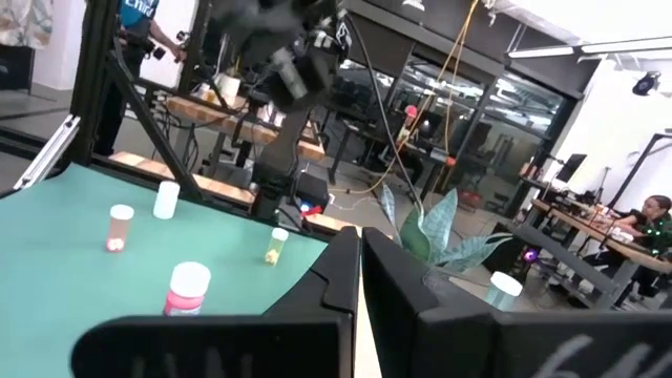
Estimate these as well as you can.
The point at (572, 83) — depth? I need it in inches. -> 179.5 inches.
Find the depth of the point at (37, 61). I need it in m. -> 3.271 metres.
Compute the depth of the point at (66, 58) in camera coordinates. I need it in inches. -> 131.0 inches.
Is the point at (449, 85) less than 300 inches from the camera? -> Yes.
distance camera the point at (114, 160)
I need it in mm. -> 735 millimetres.
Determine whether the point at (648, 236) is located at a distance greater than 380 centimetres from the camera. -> No.
